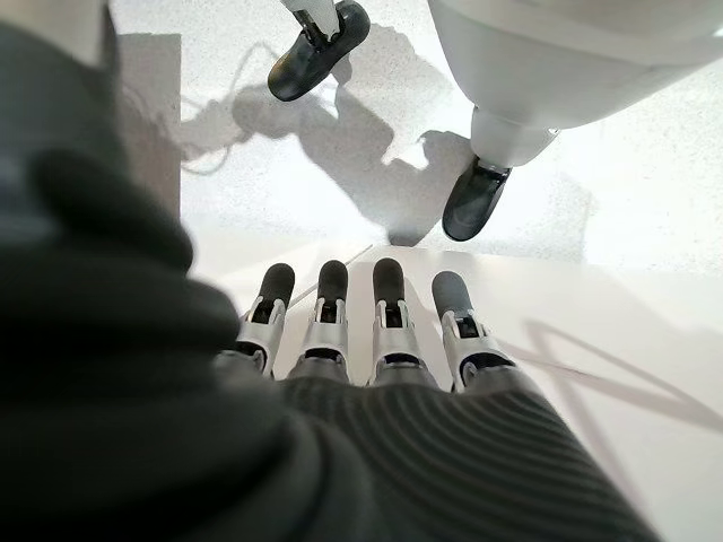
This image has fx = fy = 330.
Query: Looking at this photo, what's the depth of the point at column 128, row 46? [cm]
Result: 55.5 centimetres.
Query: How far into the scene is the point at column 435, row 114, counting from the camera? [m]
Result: 0.466 metres.
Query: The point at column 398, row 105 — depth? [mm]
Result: 477 millimetres.
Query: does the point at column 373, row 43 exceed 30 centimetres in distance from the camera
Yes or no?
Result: Yes.
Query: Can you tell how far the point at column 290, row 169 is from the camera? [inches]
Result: 20.8 inches.
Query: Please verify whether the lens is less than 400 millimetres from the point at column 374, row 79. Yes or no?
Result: No.
